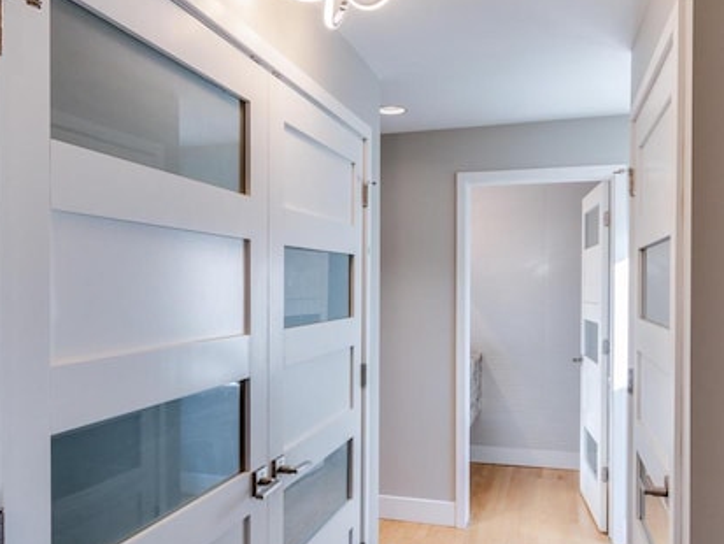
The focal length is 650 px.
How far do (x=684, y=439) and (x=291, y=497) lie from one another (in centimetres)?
111

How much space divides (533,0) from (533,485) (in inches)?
137

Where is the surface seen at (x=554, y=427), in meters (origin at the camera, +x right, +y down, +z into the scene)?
(1.48, 1.20, 4.98)

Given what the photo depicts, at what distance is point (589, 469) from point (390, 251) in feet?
6.13

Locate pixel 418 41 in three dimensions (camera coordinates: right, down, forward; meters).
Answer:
(0.21, -0.86, 2.47)

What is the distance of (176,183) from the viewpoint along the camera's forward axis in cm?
133

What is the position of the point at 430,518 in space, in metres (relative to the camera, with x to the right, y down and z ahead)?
(0.41, 1.47, 3.81)

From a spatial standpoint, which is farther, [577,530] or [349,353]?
[577,530]

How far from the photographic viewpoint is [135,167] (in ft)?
3.96

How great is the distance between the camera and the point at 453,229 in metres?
3.84

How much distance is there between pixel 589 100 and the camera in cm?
327

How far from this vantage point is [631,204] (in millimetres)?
2472

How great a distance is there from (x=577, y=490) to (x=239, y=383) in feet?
11.8

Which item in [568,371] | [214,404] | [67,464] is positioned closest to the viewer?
[67,464]

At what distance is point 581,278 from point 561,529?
1.88 m

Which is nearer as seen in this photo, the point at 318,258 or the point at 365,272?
the point at 318,258

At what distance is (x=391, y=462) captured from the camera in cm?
391

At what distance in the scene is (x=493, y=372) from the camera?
5.11m

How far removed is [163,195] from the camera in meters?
1.28

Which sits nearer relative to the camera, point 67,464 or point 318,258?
point 67,464

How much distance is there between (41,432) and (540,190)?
14.8ft

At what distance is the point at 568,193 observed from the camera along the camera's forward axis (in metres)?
4.94

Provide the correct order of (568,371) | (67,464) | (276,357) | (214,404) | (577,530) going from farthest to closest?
(568,371), (577,530), (276,357), (214,404), (67,464)
